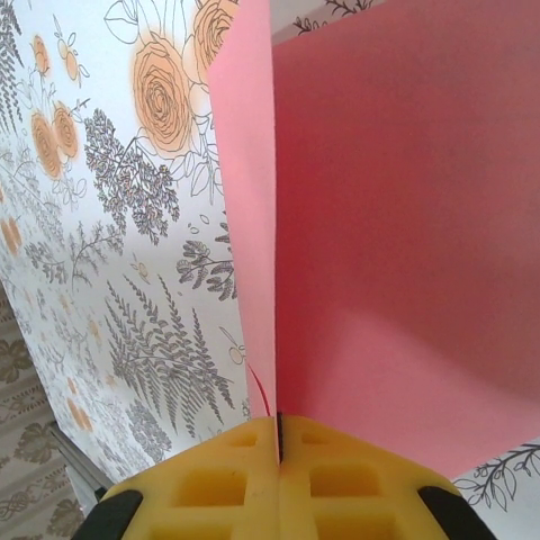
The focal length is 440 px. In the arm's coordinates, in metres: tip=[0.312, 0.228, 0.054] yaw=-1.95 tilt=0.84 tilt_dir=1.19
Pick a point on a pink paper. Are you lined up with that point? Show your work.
Pink paper: at (413, 101)
Spot straight below the gripper: (381, 363)
Gap right in the picture ≈ -0.001 m
Gap up in the picture ≈ 0.064 m
Picture right, in the arm's axes = (cos(yaw), sin(yaw)) = (cos(-1.95), sin(-1.95)) = (-0.370, -0.929)
Picture up, in the arm's axes = (-sin(yaw), cos(yaw)) = (0.929, -0.370)
Move = gap right * picture right + gap up * picture up = -0.001 * (-0.370, -0.929) + 0.064 * (0.929, -0.370) = (0.060, -0.023) m
Goal = tip + move = (0.312, 0.228) + (0.060, -0.023) = (0.372, 0.205) m
Distance to move = sqrt(0.060^2 + (-0.023)^2) = 0.064 m
Lined up (within 0.02 m)? 0.064 >= 0.02, so no
